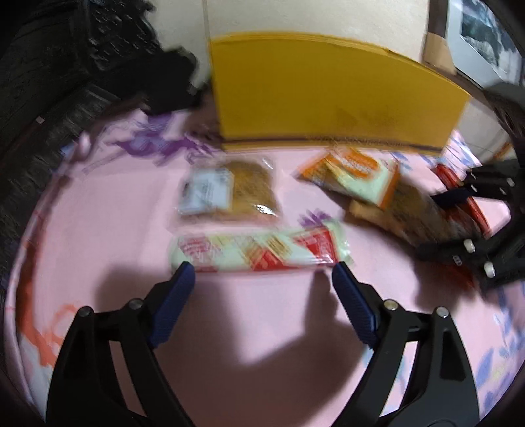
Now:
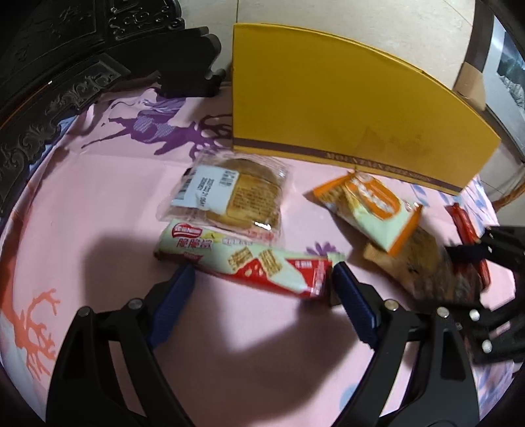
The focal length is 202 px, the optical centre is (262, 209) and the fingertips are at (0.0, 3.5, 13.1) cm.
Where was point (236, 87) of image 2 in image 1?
[220, 97]
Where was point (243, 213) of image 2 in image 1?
[245, 204]
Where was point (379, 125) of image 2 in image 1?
[347, 103]
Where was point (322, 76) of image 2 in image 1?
[289, 72]
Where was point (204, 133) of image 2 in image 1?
[196, 140]
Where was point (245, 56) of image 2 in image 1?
[225, 68]
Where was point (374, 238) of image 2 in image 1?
[363, 198]
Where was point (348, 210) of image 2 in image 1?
[336, 181]
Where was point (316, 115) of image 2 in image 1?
[289, 106]
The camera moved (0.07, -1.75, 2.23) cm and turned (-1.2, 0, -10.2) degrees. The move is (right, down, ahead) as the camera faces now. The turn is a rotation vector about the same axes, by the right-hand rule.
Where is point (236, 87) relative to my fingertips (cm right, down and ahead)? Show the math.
Match in image 1: (220, 97)
Lens distortion: too large to triangulate
Depth ≈ 13.4 cm
Right of the camera ≈ -2.0 cm
Down from the camera ≈ -9.3 cm
From the fingertips = (right, down, depth) − fingertips = (-2.0, -9.3, 13.4) − (0.0, 3.5, 13.1) = (-2.0, -12.8, 0.3) cm
Is that point where the fingertips would close? no
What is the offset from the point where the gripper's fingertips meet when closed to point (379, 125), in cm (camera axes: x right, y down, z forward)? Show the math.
Match in image 1: (347, 103)
Lens distortion: too large to triangulate
Depth ≈ 14.2 cm
Right of the camera ≈ 10.1 cm
Down from the camera ≈ -7.2 cm
From the fingertips = (right, down, depth) − fingertips = (10.1, -7.2, 14.2) − (0.0, 3.5, 13.1) = (10.1, -10.7, 1.1) cm
Is that point where the fingertips would close? no
